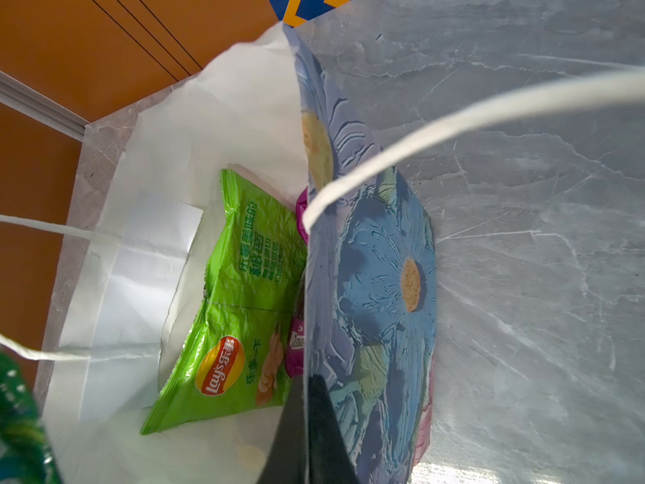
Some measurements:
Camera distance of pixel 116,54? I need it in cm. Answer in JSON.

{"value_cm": 52.3}

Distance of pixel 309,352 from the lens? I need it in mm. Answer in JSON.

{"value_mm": 85}

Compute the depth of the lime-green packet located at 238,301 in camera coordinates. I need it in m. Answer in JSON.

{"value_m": 0.193}

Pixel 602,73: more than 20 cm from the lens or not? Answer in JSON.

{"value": true}

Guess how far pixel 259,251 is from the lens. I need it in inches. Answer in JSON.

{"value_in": 8.1}

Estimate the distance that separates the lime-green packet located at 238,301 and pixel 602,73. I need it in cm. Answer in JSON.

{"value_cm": 43.8}

